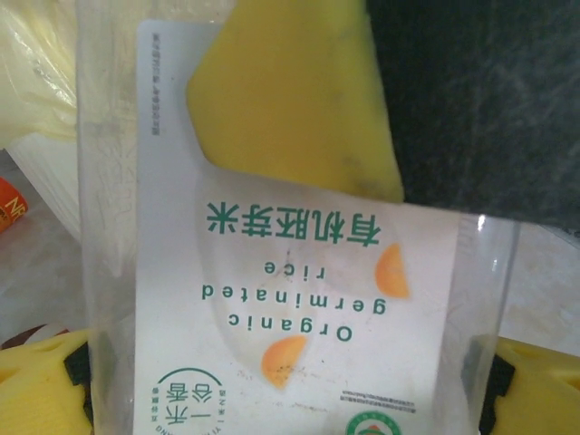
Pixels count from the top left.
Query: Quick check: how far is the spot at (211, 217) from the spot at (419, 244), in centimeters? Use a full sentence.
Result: From the spot at (211, 217) to the spot at (419, 244) it is 3.8 cm.
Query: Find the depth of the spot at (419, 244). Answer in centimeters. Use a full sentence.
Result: The spot at (419, 244) sits 6.5 cm from the camera.
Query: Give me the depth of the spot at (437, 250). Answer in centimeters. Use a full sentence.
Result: The distance from the camera to the spot at (437, 250) is 6.5 cm.
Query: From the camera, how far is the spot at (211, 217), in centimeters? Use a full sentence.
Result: The spot at (211, 217) is at a depth of 6.5 cm.
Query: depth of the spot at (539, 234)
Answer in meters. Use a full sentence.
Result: The spot at (539, 234) appears at a camera distance of 0.507 m.
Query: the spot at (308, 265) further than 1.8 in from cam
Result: Yes
